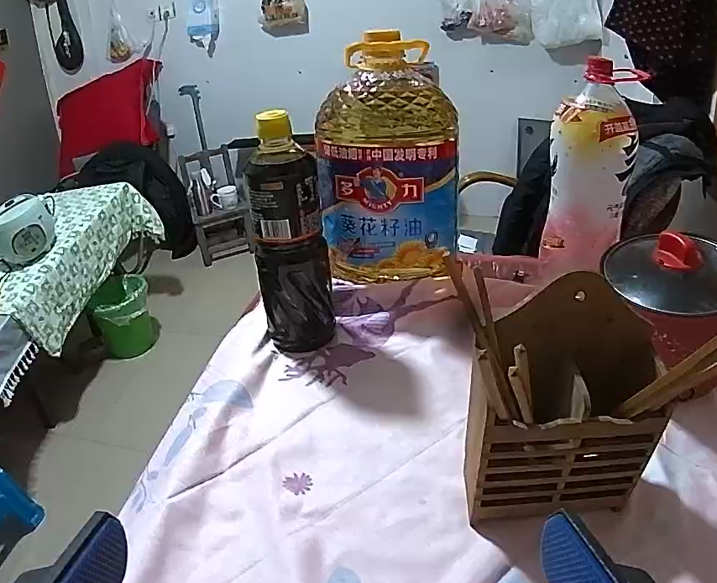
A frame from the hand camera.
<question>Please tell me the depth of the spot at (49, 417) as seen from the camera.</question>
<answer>approximately 153.2cm</answer>
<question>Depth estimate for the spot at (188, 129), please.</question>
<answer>approximately 269.9cm</answer>
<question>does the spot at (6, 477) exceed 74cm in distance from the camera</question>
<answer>yes</answer>
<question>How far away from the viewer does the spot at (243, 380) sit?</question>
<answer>approximately 54.3cm</answer>
